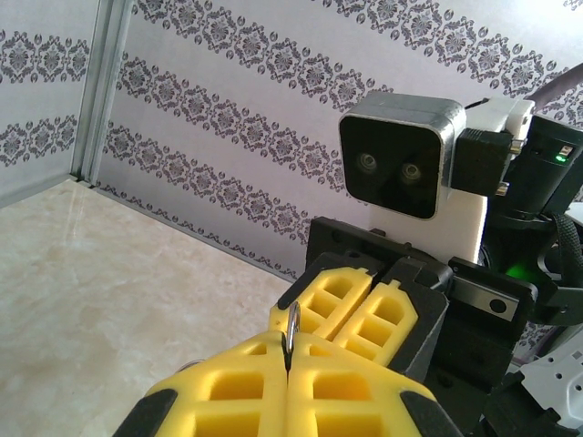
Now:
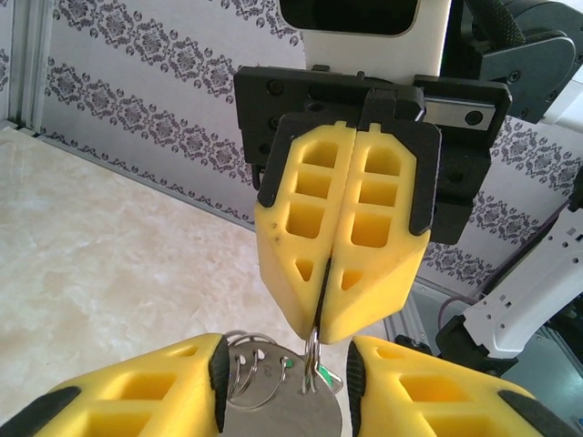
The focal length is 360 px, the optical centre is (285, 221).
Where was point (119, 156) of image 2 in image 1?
[162, 206]
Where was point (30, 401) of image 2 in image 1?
[52, 428]
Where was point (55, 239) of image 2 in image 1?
[95, 277]
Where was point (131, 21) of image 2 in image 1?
[179, 88]
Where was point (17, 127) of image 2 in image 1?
[77, 179]
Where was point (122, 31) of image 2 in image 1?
[171, 96]
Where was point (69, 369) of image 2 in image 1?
[92, 400]
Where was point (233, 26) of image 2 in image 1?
[268, 89]
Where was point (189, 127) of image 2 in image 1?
[226, 179]
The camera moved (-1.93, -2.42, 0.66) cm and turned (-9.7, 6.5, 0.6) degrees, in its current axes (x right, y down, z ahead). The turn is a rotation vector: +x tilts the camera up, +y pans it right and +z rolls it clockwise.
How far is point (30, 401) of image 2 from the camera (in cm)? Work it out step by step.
Same point in image 1: (52, 428)
Lens distortion: small
Without the rotation = (52, 428) rotated by (9.7, -6.5, -0.6) degrees = (14, 369)
Disparity in y = 369 - 401 = -32 px
Pixels from centre = 369 - 221 = 148 px
Depth = (focal length * move down - pixels from centre * move ahead) / disparity = (360 * (-2.42) - 148 * 0.66) / (-32) = (-871.2 - 97.68) / (-32) = -968.88 / (-32) = 30.3 cm
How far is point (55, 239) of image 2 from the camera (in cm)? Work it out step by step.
Same point in image 1: (95, 277)
Lens distortion: small
Without the rotation = (95, 277) rotated by (9.7, -6.5, -0.6) degrees = (42, 220)
Disparity in y = 220 - 239 = -19 px
Pixels from centre = 220 - 221 = -1 px
Depth = (focal length * move down - pixels from centre * move ahead) / disparity = (360 * (-2.42) - (-1) * 0.66) / (-19) = (-871.2 - (-0.66)) / (-19) = -870.54 / (-19) = 45.8 cm
